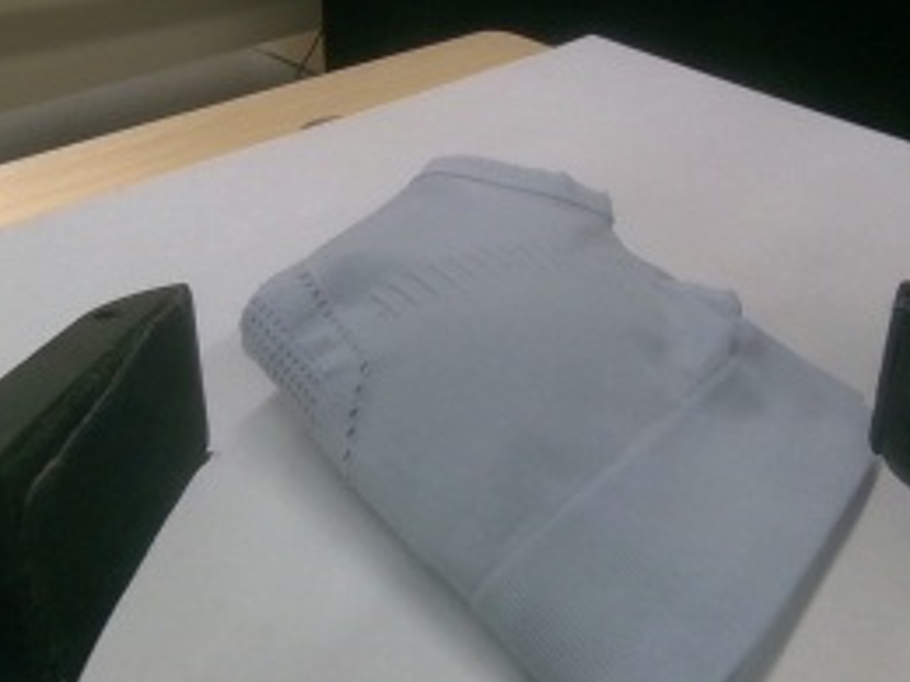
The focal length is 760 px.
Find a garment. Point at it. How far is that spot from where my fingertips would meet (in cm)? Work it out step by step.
Where the fingertips would meet: at (523, 318), depth ≈ 11.4 cm
Garment: at (603, 452), depth ≈ 20.8 cm
Ahead = object depth − fingertip depth = 20.8 − 11.4 = 9.4 cm
Right of the fingertips ≈ 3.0 cm
Down from the fingertips ≈ 4.3 cm
Total distance = √(ahead² + right² + down²) = √(9.4² + 3.0² + 4.3²) = 10.8 cm
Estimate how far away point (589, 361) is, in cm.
22.5
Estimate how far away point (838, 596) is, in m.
0.22
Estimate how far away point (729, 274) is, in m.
0.35
